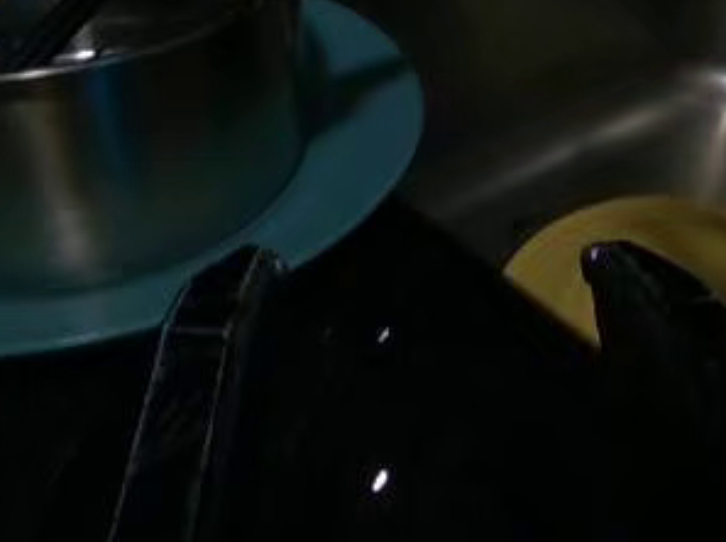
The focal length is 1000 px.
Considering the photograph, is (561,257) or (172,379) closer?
(172,379)

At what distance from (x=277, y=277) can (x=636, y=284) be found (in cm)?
3.8

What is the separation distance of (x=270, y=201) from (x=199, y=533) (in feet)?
0.661

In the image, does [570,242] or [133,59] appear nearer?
[133,59]

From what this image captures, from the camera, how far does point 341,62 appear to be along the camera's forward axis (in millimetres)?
320

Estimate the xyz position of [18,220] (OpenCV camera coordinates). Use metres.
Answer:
(-0.080, -0.012, 0.230)

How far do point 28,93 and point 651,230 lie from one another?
0.391 m

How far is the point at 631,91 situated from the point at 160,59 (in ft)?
1.768

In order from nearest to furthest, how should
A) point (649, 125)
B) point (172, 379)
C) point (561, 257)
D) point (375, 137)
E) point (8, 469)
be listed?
1. point (172, 379)
2. point (8, 469)
3. point (375, 137)
4. point (561, 257)
5. point (649, 125)

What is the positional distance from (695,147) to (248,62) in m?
0.531

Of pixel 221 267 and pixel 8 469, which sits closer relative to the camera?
pixel 221 267

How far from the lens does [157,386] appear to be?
82 millimetres

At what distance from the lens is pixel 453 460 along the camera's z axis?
20.5 centimetres

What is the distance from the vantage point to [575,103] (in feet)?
2.189

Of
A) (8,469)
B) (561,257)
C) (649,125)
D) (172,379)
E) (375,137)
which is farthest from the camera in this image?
(649,125)

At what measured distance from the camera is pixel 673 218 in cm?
53.7

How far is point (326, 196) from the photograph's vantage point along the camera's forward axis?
265 millimetres

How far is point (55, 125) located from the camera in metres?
0.215

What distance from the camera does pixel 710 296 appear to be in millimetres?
98

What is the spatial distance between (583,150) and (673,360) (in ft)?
1.972

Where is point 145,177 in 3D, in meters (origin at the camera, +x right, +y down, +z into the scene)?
(-0.051, -0.022, 0.232)

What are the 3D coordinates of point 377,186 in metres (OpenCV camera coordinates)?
(0.004, -0.023, 0.261)

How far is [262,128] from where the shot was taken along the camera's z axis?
25.2cm
